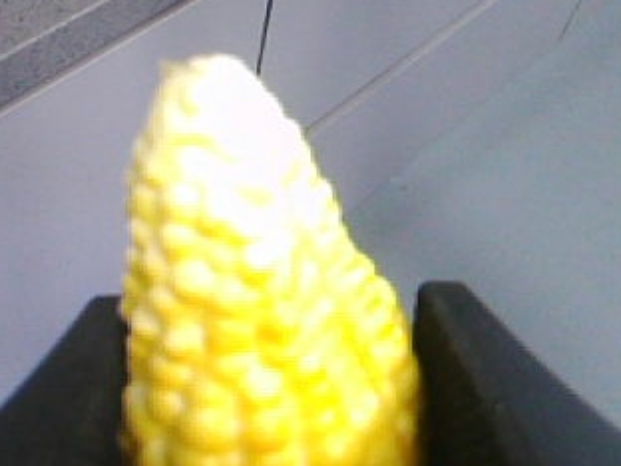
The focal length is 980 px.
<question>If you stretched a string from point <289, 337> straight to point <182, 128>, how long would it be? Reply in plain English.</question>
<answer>Estimated: 0.9 inches.</answer>
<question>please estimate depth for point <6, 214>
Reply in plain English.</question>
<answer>Its depth is about 30.4 inches.</answer>
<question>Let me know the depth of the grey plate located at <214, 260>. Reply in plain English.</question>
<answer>I don't see the grey plate anywhere in the frame.</answer>
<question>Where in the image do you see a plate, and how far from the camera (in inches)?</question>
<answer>I can't tell, because I don't see any plate.</answer>
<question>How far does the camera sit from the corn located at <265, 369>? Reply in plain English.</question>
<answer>The depth is 4.0 inches.</answer>
